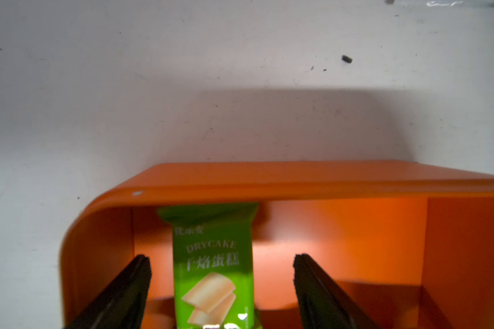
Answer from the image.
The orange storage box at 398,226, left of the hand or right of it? Right!
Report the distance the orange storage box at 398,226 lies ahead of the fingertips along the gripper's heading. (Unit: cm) Close to 2.8 cm.
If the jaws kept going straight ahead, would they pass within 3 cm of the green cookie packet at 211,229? Yep
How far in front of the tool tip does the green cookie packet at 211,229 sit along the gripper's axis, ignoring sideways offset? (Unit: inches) Still 0.4 in.
